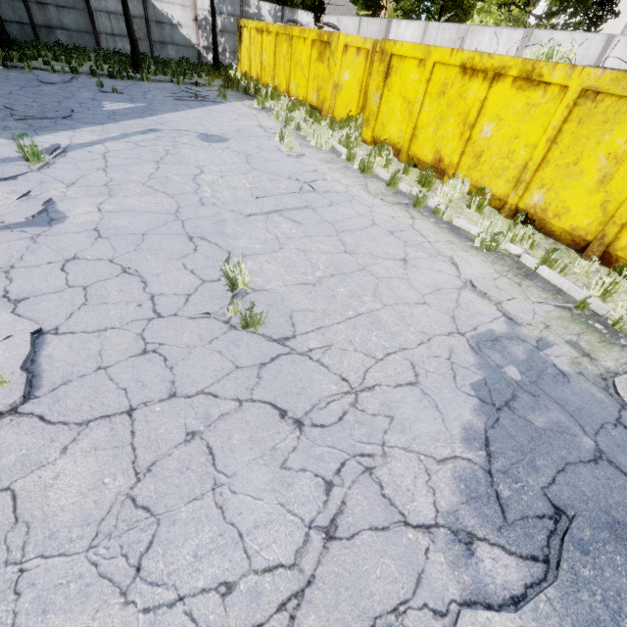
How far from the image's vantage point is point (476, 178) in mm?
7328

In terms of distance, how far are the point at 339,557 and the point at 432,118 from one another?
9.37 m

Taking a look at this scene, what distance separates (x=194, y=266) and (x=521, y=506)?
4.05 meters

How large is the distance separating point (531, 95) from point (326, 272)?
5.67 m

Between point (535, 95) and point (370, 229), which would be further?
point (535, 95)

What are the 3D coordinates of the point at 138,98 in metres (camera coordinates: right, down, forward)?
(-6.11, -7.51, 10.95)

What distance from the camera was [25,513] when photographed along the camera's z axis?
1.90 m

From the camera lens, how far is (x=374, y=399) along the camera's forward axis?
287 cm

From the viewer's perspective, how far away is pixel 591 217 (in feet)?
18.4

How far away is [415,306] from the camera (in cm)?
402

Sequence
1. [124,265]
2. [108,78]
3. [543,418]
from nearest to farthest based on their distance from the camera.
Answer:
1. [543,418]
2. [124,265]
3. [108,78]

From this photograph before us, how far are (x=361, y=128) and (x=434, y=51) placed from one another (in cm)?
358

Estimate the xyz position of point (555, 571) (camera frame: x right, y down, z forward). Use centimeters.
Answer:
(155, 165, 200)

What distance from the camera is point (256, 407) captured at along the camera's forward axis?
2.65 m

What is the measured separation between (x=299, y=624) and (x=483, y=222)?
22.9 ft

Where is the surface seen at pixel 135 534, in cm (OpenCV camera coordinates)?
(-108, 134, 190)

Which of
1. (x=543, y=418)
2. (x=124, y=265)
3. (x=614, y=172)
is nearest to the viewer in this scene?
(x=543, y=418)

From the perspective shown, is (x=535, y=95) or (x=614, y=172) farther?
(x=535, y=95)

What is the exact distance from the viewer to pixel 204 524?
1.98 m

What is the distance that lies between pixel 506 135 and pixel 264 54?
1460cm

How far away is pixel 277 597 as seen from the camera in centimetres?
178

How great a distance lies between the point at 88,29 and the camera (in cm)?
1808

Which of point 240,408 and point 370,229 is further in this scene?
point 370,229
